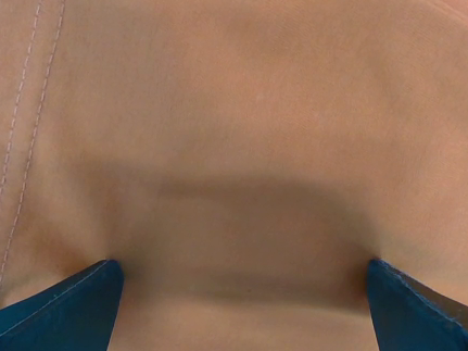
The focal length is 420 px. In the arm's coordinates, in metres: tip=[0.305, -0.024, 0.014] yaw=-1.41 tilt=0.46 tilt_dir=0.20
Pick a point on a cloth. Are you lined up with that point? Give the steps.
Cloth: pixel (244, 116)
Going straight down, the gripper lands at: (242, 265)
Error right in the image: about 0.000 m
Error up in the image: about 0.053 m
Image right, in the arm's axes = (cos(yaw), sin(yaw)) = (cos(-1.41), sin(-1.41)) = (0.160, -0.987)
Image up, in the arm's axes = (-sin(yaw), cos(yaw)) = (0.987, 0.160)
Move = error right * image right + error up * image up = 0.000 * (0.160, -0.987) + 0.053 * (0.987, 0.160) = (0.052, 0.008) m
Goal = tip + move = (0.305, -0.024) + (0.052, 0.008) = (0.357, -0.016) m
Distance to move = sqrt(0.052^2 + 0.008^2) = 0.053 m
Lined up (within 0.02 m)? 0.053 >= 0.02, so no
